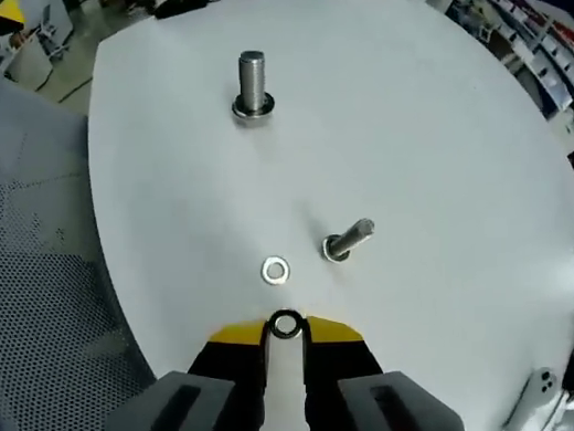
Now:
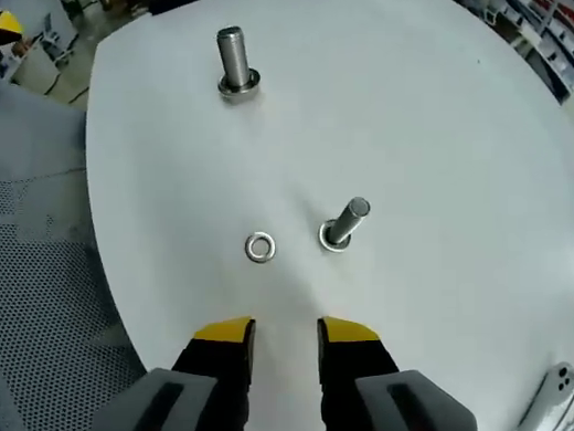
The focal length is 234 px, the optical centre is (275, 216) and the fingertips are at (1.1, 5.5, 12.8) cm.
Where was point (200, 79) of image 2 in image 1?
[211, 95]
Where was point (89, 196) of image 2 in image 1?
[93, 206]
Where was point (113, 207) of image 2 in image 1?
[119, 219]
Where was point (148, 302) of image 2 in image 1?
[155, 312]
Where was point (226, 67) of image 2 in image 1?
[243, 91]
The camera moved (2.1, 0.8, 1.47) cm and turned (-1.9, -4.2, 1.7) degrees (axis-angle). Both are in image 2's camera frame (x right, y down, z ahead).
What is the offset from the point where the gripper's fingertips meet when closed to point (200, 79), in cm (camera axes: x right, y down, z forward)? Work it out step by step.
In image 1: (211, 95)
Lens distortion: too large to triangulate
Depth ≈ 20.1 cm
Right of the camera ≈ -7.7 cm
Down from the camera ≈ -14.1 cm
From the fingertips = (right, down, depth) - fingertips = (-7.7, -14.1, 20.1) - (1.1, 5.5, 12.8) = (-8.8, -19.6, 7.3) cm
Is that point where the fingertips would close? no
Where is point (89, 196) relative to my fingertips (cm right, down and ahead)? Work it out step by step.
In image 1: (93, 206)
Lens distortion: too large to triangulate
Depth ≈ 16.7 cm
Right of the camera ≈ -17.3 cm
Down from the camera ≈ -1.9 cm
From the fingertips = (right, down, depth) - fingertips = (-17.3, -1.9, 16.7) - (1.1, 5.5, 12.8) = (-18.4, -7.4, 3.9) cm
Is that point where the fingertips would close? no
